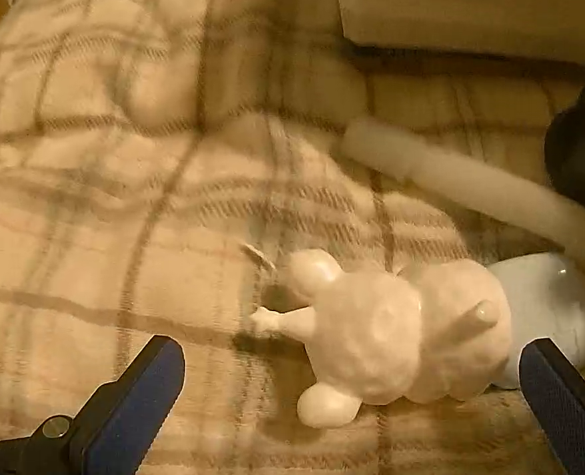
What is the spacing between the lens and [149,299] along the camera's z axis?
0.129m

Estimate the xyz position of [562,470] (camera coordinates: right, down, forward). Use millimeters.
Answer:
(69, 64, 79)

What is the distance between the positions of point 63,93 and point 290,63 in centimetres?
11.7

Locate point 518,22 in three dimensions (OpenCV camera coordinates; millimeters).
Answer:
(91, -90, 135)

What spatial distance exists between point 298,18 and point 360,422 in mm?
189

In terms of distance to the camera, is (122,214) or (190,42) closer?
(122,214)

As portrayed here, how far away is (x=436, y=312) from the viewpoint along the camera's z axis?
11.0 centimetres

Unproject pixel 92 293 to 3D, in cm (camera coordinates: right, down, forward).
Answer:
(-7.0, 2.0, 13.0)

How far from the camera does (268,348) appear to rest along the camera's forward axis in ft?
0.434

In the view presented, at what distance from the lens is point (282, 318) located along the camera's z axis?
0.393 ft

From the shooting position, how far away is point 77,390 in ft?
0.382

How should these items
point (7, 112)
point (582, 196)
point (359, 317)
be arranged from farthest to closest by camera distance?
point (7, 112) > point (582, 196) > point (359, 317)

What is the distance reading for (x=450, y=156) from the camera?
156 mm

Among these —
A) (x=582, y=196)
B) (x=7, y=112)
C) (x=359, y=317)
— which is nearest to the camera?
(x=359, y=317)

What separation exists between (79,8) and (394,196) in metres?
0.225

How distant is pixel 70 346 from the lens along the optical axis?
121 mm

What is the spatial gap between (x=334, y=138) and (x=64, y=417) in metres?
0.144

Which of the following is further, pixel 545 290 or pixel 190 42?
pixel 190 42

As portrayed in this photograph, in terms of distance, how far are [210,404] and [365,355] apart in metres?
0.054

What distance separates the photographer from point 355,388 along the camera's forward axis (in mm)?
110

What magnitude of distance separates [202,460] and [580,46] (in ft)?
0.733

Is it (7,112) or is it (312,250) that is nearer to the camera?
(312,250)

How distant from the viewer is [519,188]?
0.142m
